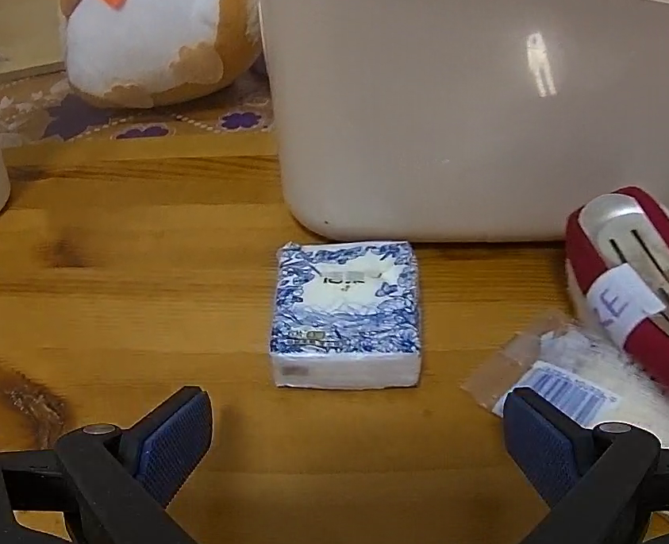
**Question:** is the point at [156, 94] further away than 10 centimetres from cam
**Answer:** yes

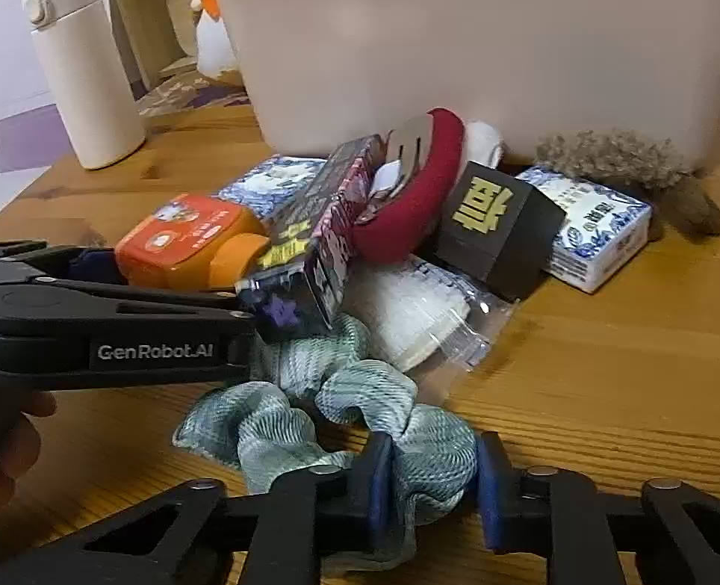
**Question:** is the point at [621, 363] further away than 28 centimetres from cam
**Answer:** no

